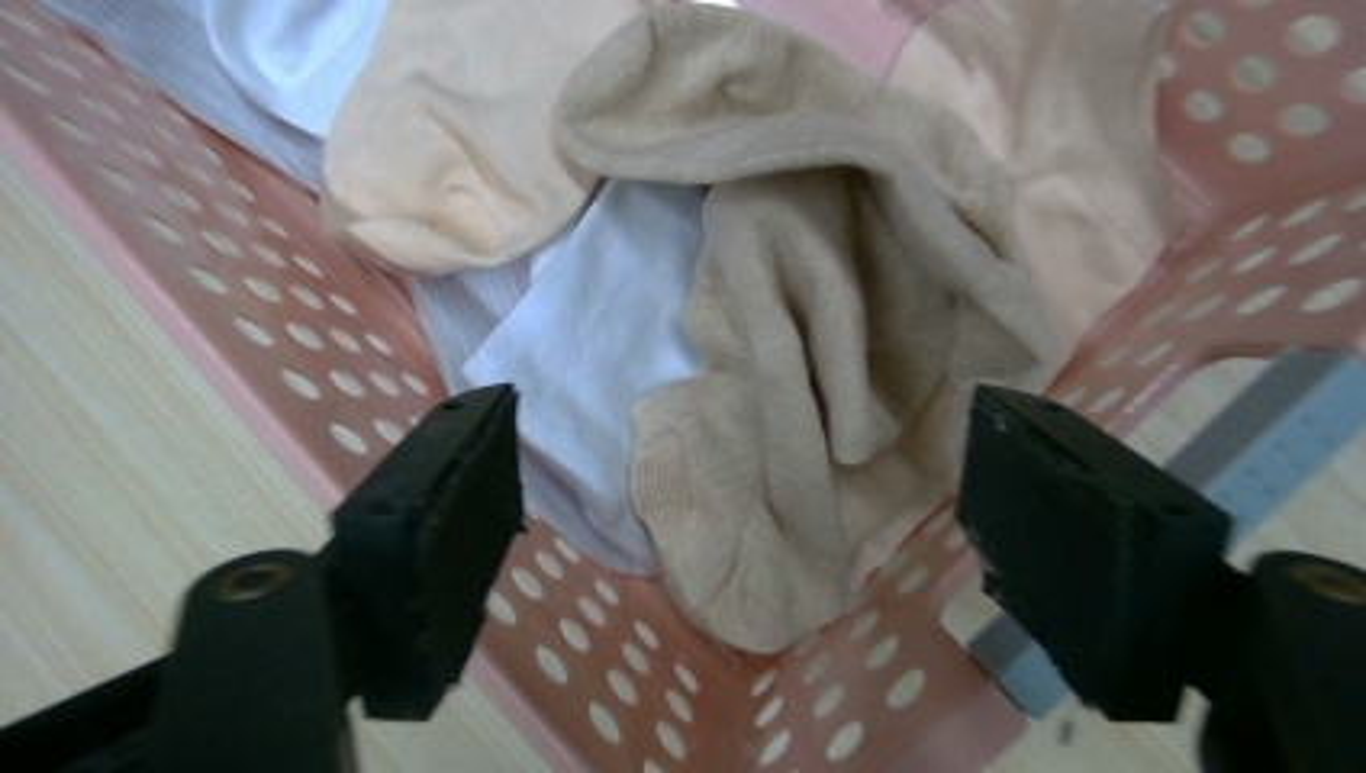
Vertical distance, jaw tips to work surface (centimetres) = 9
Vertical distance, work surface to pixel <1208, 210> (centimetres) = 0
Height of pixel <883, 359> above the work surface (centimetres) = 2
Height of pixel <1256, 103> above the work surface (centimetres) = 3
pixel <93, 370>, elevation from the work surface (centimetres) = 0
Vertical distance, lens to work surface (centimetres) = 20
